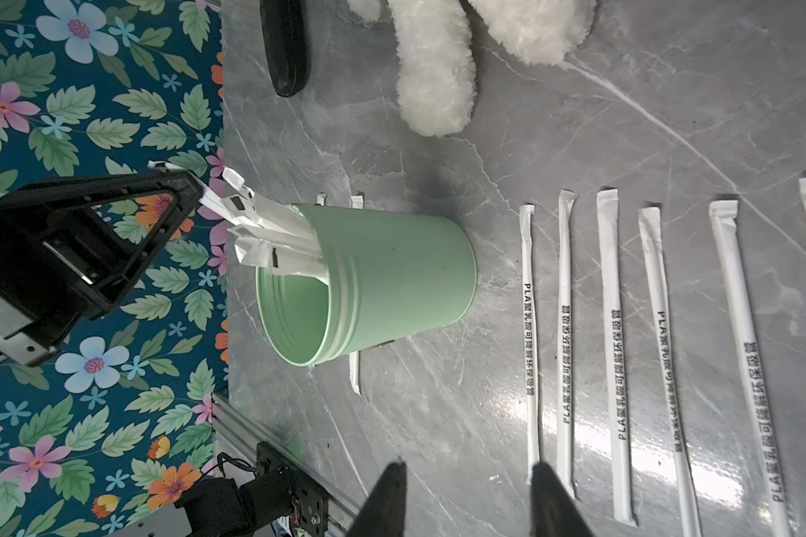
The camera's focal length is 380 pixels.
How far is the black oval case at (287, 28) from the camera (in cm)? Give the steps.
Actual size: about 6.2 cm
Opposite edges: (261, 32), (306, 26)
Size in the image = sqrt((306 - 261)^2 + (32 - 26)^2) = 45 px
Distance from the camera = focal length * actual size / size in the image = 380 * 6.2 / 45 = 52.4 cm
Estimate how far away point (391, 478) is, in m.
0.091
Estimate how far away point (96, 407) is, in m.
0.666
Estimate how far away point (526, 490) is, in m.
0.336
